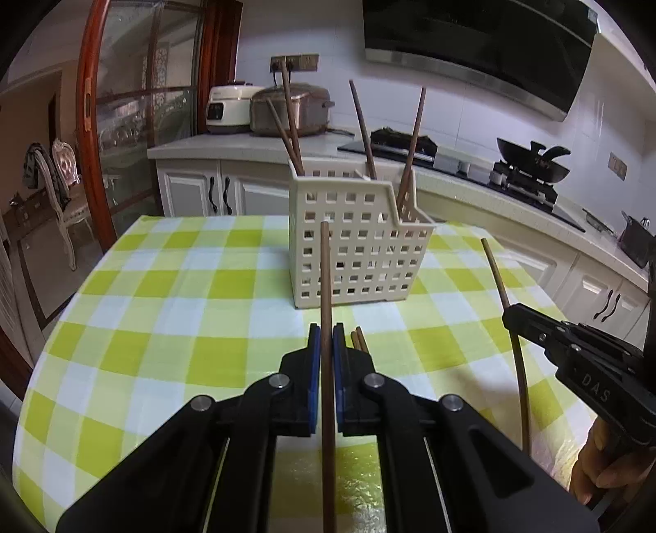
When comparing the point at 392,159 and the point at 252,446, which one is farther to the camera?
the point at 392,159

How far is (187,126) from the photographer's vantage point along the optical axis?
107.9 cm

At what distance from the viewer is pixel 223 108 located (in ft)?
2.71

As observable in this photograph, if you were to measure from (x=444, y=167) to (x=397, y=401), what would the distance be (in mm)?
699

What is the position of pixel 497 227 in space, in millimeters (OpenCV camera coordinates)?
(426, -107, 523)

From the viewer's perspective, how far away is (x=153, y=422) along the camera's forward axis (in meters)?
0.15

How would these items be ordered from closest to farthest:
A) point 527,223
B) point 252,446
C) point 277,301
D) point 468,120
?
point 252,446 < point 277,301 < point 527,223 < point 468,120

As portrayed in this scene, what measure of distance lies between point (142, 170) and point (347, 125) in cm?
99.8

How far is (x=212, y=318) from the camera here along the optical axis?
10.01 inches

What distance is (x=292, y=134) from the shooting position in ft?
0.76

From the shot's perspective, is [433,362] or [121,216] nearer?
[433,362]

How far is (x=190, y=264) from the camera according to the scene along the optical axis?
1.071 ft

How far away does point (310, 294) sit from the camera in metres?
0.27

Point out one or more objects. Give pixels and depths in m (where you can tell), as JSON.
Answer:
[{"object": "thin round brown wooden chopstick", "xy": [325, 279]}, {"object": "cream perforated plastic basket", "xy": [357, 250], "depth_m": 0.249}]

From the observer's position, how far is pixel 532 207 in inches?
19.29

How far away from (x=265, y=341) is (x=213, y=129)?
1051mm

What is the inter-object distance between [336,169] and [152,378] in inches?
11.45

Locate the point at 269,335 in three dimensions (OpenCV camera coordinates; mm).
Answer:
(-59, 67, 247)
